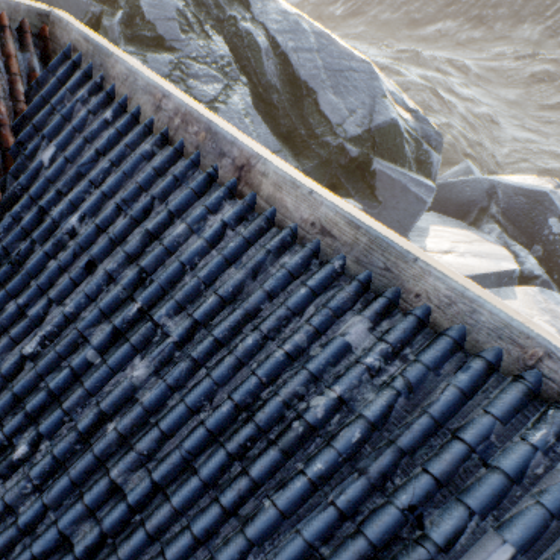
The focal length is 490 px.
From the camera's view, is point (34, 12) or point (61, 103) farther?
point (34, 12)

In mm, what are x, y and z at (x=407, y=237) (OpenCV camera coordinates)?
(4570, -1384, 19265)

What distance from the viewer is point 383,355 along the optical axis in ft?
8.10

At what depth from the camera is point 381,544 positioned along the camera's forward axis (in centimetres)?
207

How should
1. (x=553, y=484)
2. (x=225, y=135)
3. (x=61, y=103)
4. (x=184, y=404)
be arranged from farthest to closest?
(x=61, y=103) → (x=225, y=135) → (x=184, y=404) → (x=553, y=484)

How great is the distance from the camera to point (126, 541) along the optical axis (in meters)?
2.28

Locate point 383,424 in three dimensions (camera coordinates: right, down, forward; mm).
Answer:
(485, 701, 2326)

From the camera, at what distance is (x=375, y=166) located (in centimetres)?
1776

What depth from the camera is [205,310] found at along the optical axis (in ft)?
9.26

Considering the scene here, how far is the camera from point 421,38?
7263 centimetres

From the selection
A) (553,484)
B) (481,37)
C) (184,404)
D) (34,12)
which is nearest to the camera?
(553,484)

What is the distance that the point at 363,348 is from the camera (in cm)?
255

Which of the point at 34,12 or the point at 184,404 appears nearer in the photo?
the point at 184,404

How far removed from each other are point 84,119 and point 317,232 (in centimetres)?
223

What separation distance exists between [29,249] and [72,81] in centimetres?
153

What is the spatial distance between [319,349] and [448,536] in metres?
1.05

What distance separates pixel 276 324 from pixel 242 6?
1929cm

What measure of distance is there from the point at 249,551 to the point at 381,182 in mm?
16617

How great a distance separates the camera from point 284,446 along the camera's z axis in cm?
234

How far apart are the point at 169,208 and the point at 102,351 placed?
1039 mm

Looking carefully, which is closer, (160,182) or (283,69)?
(160,182)

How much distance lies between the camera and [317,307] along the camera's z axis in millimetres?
2731

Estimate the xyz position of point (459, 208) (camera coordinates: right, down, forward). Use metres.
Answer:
(7.72, -2.89, 23.57)
